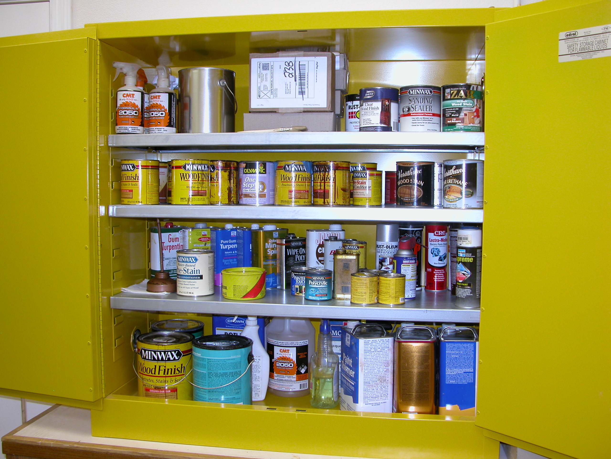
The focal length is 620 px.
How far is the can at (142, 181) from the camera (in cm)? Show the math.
Edge pixels: (139, 159), (139, 204)
Real size ≈ 12.6 cm
Size in the image = 204 - 159 = 45 px
Distance from the camera = focal length · real size / size in the image = 620 · 12.6 / 45 = 173.6 cm
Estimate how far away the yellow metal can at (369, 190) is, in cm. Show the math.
Edge pixels: (367, 170), (367, 205)
Real size ≈ 10.0 cm
Size in the image = 205 - 170 = 35 px
Distance from the camera = focal length · real size / size in the image = 620 · 10.0 / 35 = 177.1 cm
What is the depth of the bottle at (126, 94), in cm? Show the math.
Edge pixels: (127, 62), (130, 133)
Real size ≈ 20.1 cm
Size in the image = √((130 - 127)² + (133 - 62)²) = 71 px
Distance from the camera = focal length · real size / size in the image = 620 · 20.1 / 71 = 175.5 cm
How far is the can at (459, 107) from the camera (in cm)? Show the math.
Edge pixels: (462, 83), (462, 131)
Real size ≈ 12.6 cm
Size in the image = 131 - 83 = 48 px
Distance from the camera = focal length · real size / size in the image = 620 · 12.6 / 48 = 162.8 cm
